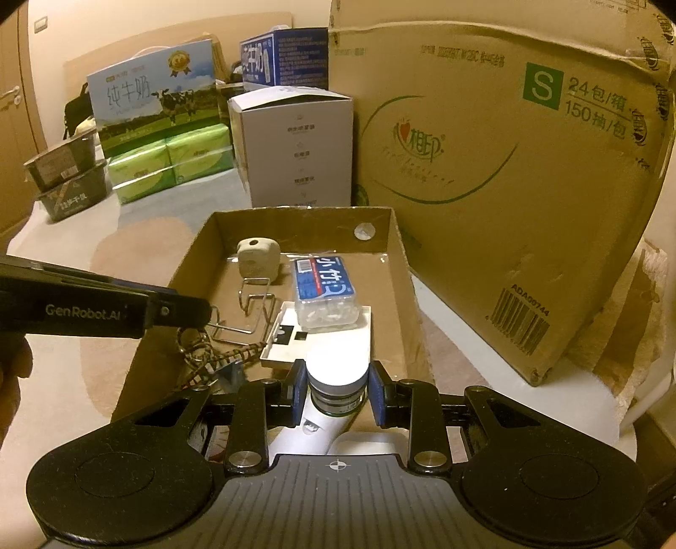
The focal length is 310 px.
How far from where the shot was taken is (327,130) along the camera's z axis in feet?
1.094

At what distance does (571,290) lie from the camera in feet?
0.600

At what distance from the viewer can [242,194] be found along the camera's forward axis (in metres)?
0.515

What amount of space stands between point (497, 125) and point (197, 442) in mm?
252

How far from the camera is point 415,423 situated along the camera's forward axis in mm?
72

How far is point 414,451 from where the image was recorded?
61 mm

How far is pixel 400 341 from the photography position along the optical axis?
28.8 centimetres

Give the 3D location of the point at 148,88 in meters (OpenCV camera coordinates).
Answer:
(-0.378, -0.408, 0.448)

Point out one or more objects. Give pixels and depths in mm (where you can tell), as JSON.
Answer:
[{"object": "braided cord", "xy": [230, 354]}, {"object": "flat white box", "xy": [325, 338]}, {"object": "rounded white tape-measure-looking gadget", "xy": [257, 256], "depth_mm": 318}, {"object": "blue label", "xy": [324, 292], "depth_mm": 276}, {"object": "shallow cardboard tray", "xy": [190, 258], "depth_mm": 292}, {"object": "white-capped bottle", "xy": [337, 372], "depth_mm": 126}]

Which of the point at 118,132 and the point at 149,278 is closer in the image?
the point at 149,278

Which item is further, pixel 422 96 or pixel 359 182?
pixel 359 182

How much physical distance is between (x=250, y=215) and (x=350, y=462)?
1.085ft

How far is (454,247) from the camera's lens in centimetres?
28.2

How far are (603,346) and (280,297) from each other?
0.382 metres

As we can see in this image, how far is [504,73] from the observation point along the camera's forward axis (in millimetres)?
158

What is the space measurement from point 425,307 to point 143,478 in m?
0.310

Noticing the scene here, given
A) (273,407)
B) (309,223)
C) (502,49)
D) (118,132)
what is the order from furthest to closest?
1. (118,132)
2. (309,223)
3. (502,49)
4. (273,407)

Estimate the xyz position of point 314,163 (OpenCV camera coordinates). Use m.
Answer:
(-0.027, -0.154, 0.355)
